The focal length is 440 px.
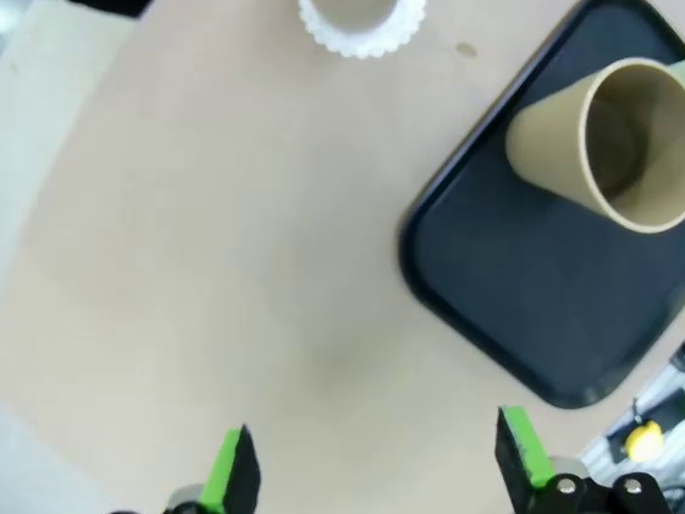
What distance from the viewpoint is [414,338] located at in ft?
1.225

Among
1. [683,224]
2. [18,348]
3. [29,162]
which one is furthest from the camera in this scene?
[29,162]

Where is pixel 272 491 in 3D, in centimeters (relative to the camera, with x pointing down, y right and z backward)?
(24.7, -7.5, -42.2)

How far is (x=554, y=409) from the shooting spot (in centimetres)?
38.2

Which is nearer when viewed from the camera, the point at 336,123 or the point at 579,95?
the point at 579,95

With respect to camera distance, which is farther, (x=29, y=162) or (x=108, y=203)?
(x=29, y=162)

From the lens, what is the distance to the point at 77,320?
39.0 cm

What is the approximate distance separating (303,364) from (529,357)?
0.667 ft

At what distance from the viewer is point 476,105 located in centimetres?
32.7

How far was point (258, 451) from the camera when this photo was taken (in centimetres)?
40.9

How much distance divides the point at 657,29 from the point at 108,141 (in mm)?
505

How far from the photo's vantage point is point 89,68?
3.708 feet

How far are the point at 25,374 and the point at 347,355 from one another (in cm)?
37.9

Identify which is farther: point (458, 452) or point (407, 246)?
point (458, 452)

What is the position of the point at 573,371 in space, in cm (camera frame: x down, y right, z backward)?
(10.6, 21.7, -37.0)

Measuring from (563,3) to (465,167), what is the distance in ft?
0.572

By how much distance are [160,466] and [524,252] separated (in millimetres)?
430

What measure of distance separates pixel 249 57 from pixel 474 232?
0.753 feet

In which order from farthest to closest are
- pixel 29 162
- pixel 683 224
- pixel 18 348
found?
pixel 29 162 → pixel 18 348 → pixel 683 224

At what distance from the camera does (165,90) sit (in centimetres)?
33.8

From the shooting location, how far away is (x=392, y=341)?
375mm

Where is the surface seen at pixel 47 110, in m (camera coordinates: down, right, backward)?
(-0.482, -0.953, -1.162)

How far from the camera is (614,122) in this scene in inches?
10.75
